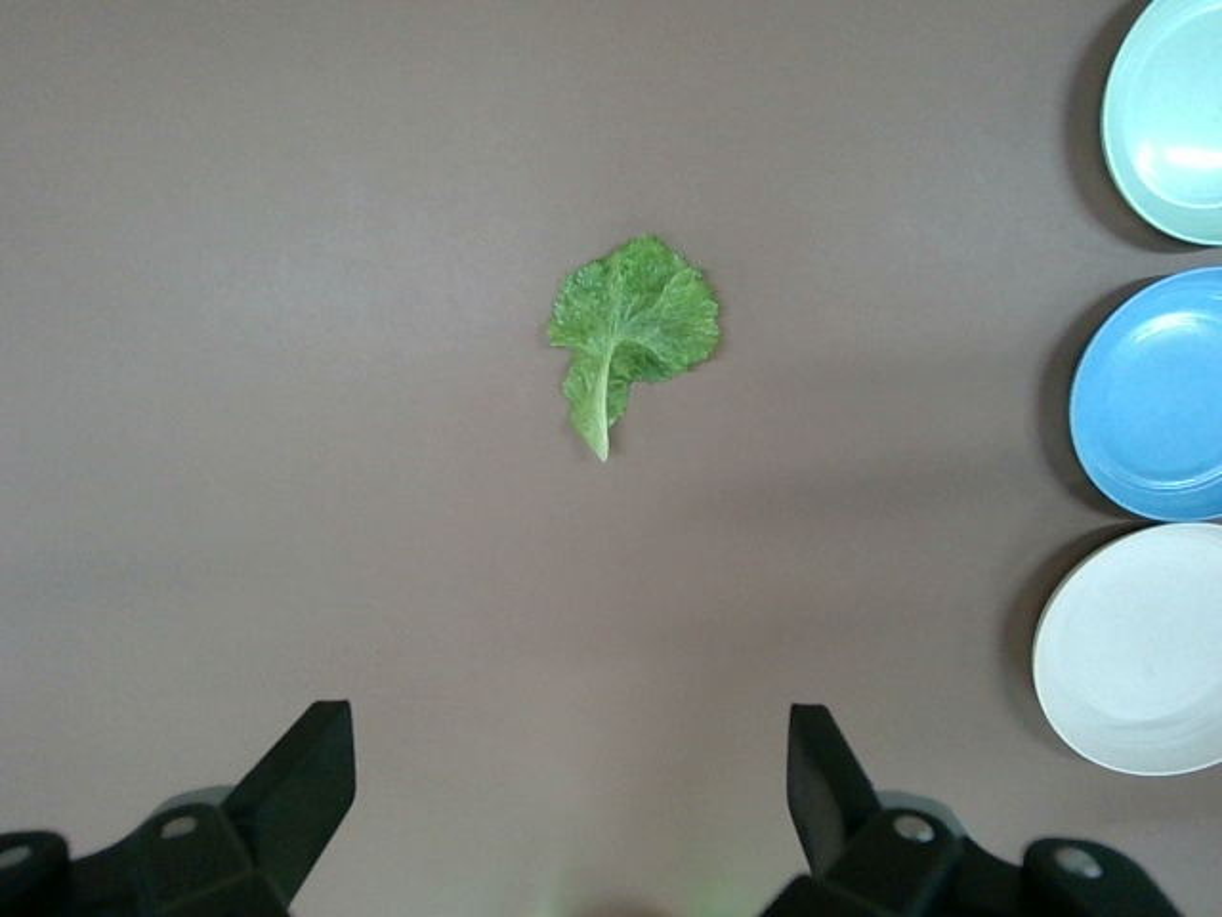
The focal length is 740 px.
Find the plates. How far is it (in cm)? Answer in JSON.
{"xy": [1137, 652], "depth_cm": 62.3}
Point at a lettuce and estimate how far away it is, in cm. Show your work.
Position in the image: (631, 335)
Edges: (561, 392), (692, 264)
Size in pixels = √((692 - 561)² + (392 - 264)²) = 183 px
Physical size ≈ 14.3 cm
Depth = focal length × physical size / size in pixels = 740 × 14.3 / 183 = 57.8 cm
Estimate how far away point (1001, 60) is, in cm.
54.3
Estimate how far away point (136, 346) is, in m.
0.600
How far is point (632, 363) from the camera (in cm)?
58.5
